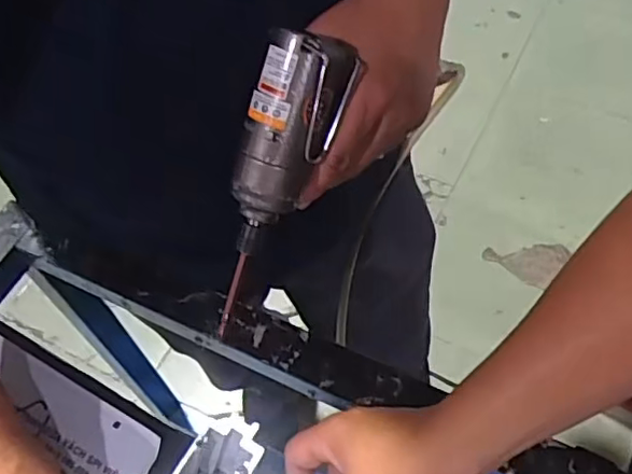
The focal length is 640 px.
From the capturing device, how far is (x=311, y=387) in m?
0.55

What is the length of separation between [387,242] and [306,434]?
0.38m

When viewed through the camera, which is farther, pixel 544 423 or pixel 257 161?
pixel 257 161

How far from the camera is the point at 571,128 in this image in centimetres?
174.0

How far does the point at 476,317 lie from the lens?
1.44 metres

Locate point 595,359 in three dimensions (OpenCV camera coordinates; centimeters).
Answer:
(14.2, 6.2, 32.5)

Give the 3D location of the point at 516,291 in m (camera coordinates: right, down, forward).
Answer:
(0.459, 0.125, 1.466)

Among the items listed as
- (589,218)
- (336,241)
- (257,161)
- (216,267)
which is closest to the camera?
(257,161)

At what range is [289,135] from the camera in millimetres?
387

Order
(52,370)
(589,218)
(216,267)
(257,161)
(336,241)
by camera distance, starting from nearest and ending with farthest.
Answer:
(257,161) → (52,370) → (216,267) → (336,241) → (589,218)

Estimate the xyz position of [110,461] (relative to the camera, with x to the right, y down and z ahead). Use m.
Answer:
(-0.149, 0.163, 0.463)

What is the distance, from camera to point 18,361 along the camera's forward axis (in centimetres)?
50.6

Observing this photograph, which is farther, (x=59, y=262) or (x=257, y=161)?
(x=59, y=262)

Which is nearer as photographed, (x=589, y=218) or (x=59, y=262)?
(x=59, y=262)

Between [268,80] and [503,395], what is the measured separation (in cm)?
22.5

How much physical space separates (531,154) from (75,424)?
1445 millimetres

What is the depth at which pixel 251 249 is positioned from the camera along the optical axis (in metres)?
0.43

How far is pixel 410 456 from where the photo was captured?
37.3 cm

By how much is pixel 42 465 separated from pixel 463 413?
28.6 centimetres

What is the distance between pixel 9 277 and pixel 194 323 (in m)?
0.20

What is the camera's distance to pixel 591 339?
32.5 centimetres

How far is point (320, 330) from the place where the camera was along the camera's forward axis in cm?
79.6

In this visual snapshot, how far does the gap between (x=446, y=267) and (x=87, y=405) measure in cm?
110.6
